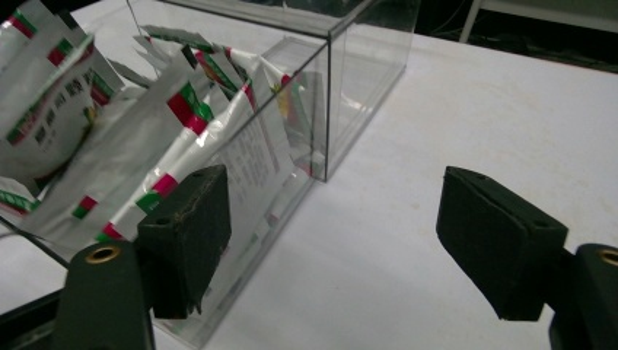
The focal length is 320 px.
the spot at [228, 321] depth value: 0.171 m.
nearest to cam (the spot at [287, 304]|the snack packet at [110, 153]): The snack packet at [110, 153].
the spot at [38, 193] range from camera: 0.130 m.
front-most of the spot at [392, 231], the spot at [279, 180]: The spot at [279, 180].
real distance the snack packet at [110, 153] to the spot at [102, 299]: 0.104 m.
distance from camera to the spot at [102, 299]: 0.051 m.
